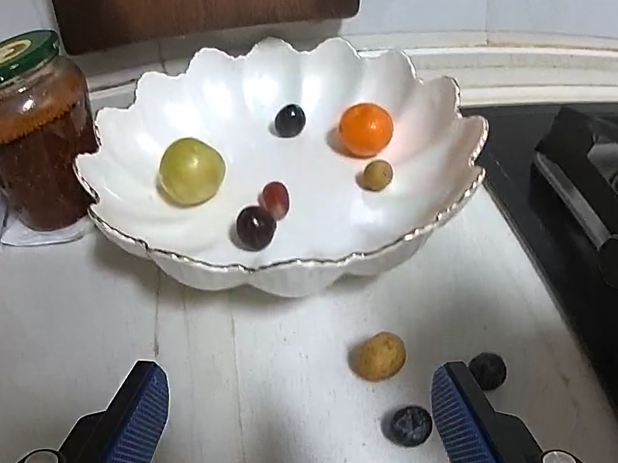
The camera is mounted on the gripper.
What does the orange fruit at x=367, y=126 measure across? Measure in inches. ~1.7 inches
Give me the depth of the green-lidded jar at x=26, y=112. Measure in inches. ~11.1 inches
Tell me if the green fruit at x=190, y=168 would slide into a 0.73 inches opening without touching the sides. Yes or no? no
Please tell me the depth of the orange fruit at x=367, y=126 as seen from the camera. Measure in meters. ~0.362 meters
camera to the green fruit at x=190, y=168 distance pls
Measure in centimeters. ~32.7 centimeters
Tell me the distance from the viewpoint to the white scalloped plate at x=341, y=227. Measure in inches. ~13.1 inches
